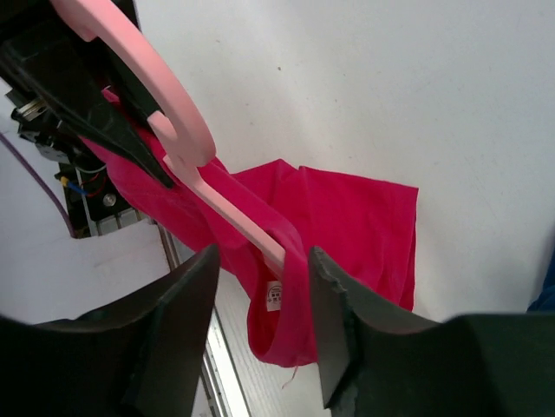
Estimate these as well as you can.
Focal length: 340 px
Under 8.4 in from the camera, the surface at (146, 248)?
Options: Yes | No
No

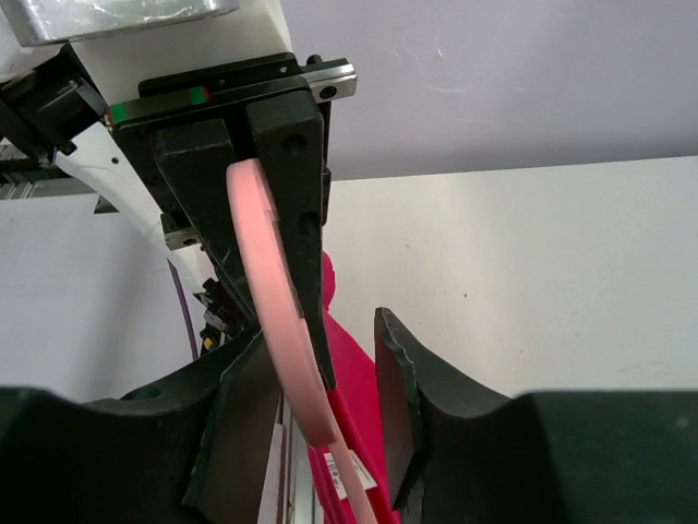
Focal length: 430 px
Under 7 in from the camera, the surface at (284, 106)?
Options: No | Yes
Yes

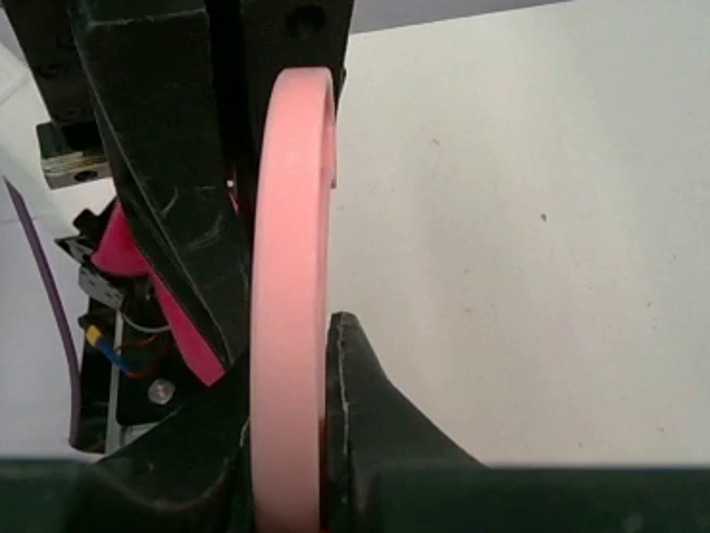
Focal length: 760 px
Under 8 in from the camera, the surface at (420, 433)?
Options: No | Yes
Yes

